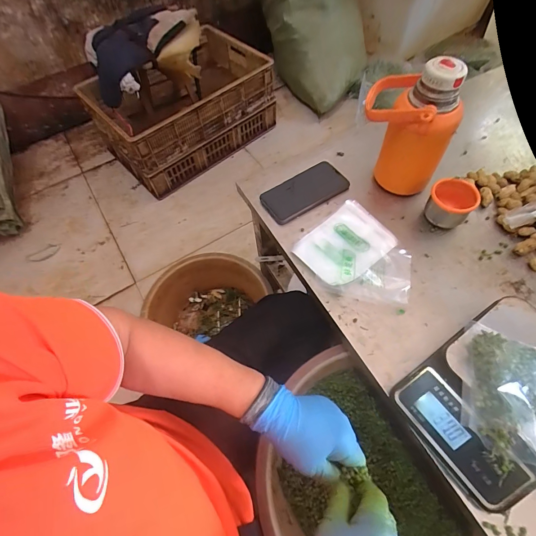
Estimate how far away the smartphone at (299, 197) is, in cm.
59.3
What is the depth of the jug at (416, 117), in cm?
52.8
